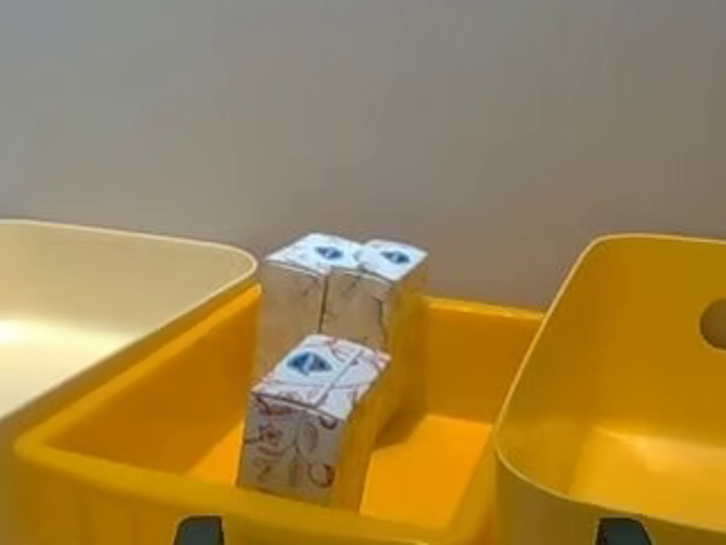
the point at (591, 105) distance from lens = 18.9in
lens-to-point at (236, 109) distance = 21.8in
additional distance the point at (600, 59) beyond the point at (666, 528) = 10.4in
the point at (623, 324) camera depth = 19.0in
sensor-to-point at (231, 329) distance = 18.8in
